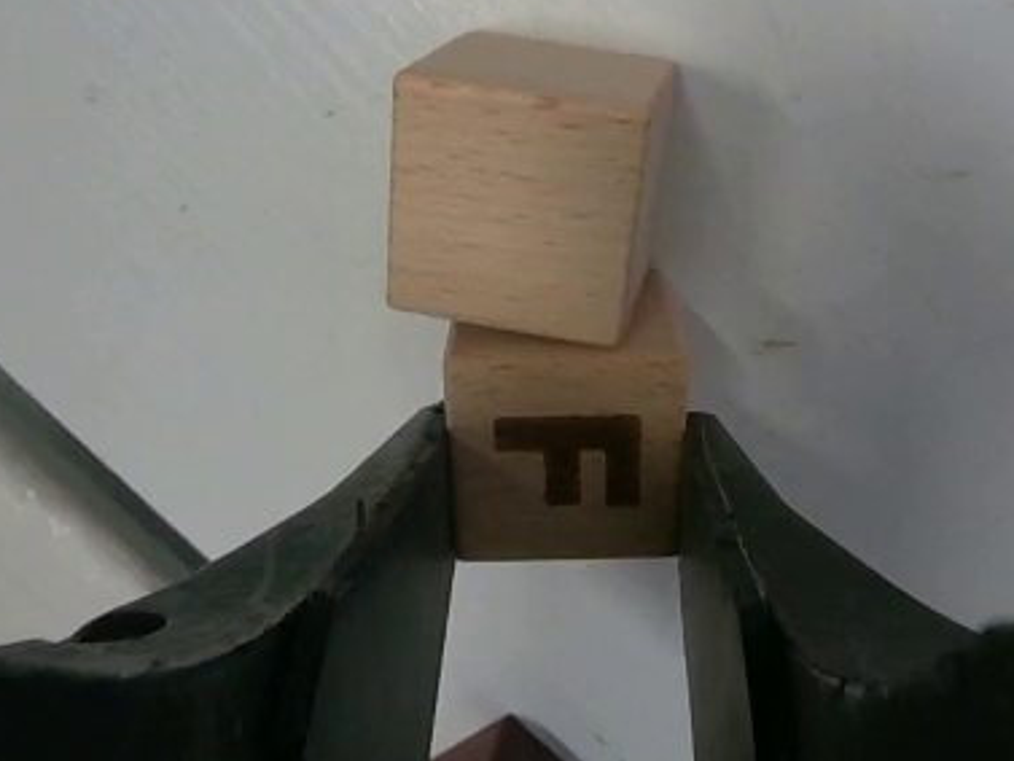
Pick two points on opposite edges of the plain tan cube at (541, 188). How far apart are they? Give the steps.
Physical span ≈ 3.0 cm
Edges: (394, 166), (651, 205)
Span in the image = √((651 − 394)² + (205 − 166)²) = 260 px
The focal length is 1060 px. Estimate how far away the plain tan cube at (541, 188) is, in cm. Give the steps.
Depth = focal length × physical span ÷ span in the image = 1060 × 3.0 ÷ 260 = 12.2 cm
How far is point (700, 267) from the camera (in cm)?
15.5
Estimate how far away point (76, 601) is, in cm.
19.8
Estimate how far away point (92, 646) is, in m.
0.070
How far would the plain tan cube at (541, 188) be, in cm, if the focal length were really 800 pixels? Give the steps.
Depth = focal length × physical span ÷ span in the image = 800 × 3.0 ÷ 260 = 9.2 cm
